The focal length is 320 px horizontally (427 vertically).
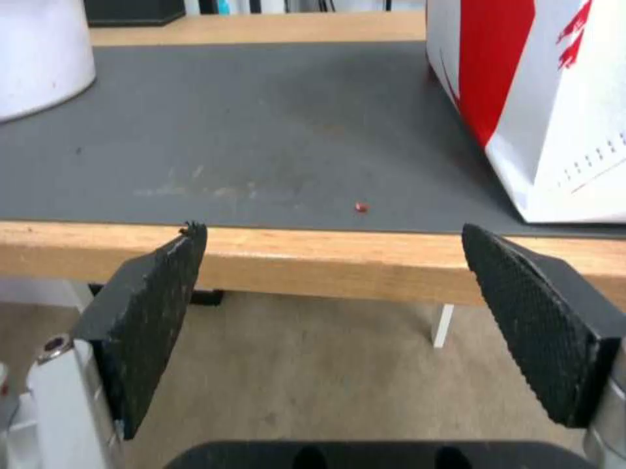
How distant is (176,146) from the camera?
0.965 ft

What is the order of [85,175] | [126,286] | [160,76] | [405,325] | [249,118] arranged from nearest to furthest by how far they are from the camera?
[126,286] → [85,175] → [249,118] → [160,76] → [405,325]

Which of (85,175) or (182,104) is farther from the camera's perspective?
(182,104)

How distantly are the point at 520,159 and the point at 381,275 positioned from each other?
0.11 meters

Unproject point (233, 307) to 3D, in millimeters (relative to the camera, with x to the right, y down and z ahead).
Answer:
(-313, 213, 1234)

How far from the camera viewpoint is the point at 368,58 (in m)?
0.45

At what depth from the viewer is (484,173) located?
26.1cm

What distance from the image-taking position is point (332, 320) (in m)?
1.18

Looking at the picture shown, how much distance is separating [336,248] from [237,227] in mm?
71

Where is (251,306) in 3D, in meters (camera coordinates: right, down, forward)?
(-0.242, 0.209, 1.236)

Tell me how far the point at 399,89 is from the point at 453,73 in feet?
0.30

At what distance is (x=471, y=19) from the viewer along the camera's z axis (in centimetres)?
24.2

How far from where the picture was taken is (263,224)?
0.23m

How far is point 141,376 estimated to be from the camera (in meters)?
0.08

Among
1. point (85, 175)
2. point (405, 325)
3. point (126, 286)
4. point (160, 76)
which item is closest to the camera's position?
point (126, 286)

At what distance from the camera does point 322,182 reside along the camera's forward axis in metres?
0.25

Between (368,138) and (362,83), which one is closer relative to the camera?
(368,138)

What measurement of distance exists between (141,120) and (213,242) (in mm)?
190

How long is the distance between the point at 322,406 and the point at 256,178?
0.84m

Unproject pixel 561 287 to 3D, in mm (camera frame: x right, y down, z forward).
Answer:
(65, 10, 83)

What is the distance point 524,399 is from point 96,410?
3.889 feet

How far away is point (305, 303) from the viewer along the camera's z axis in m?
1.24
